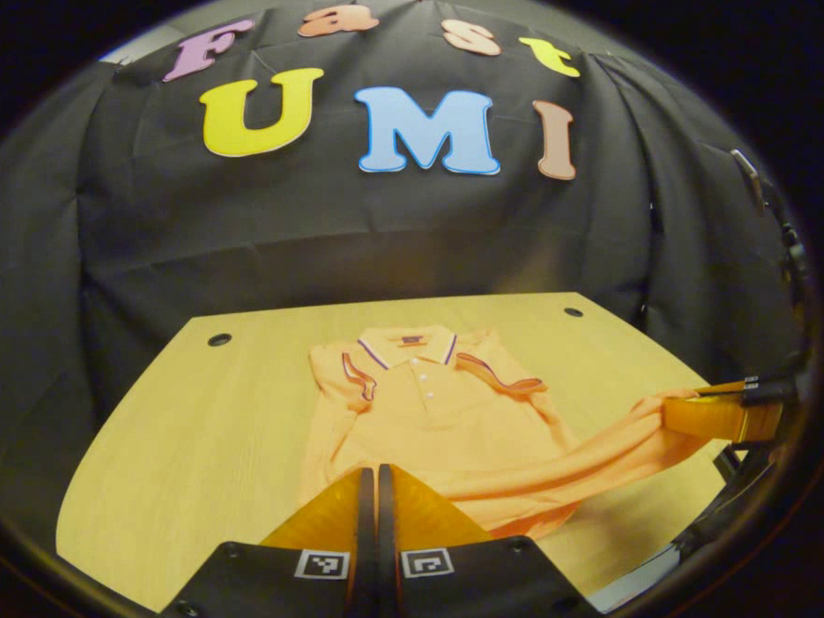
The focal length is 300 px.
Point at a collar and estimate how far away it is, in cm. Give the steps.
Location: (384, 344)
Edges: (364, 349), (454, 345)
Apparent size = sqrt((454 - 364)^2 + (349 - 345)^2) = 90 px
Real size: about 16.8 cm
Distance from the camera = focal length * real size / apparent size = 300 * 16.8 / 90 = 56.0 cm
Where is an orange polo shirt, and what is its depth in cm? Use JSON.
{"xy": [433, 406], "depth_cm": 40.4}
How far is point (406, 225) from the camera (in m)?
0.707
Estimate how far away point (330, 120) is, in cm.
54.4
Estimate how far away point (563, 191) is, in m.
0.645
